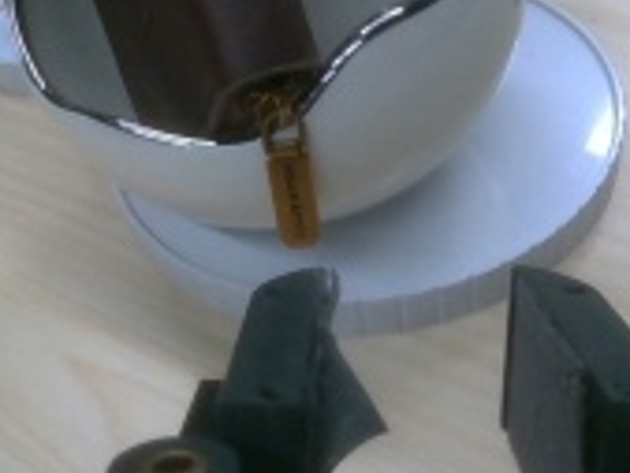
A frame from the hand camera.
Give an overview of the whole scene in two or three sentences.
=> A white bowl with a wavy, dark, shiny rim stands on a round, pale base on a light wood-grain surface. A dark brown pouch lies inside the bowl, with its gold zip tag hanging over the edge. Two dark gripper fingers reach in from the bottom of the view.
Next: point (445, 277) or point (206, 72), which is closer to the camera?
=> point (206, 72)
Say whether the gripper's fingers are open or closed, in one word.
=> Open
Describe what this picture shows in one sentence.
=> A dark brown pouch with a gold zip pull sits in a white bowl with a dark, shiny rim, which rests on a round, pale grey-white base on a light wooden surface, with dark gripper fingers in the foreground.
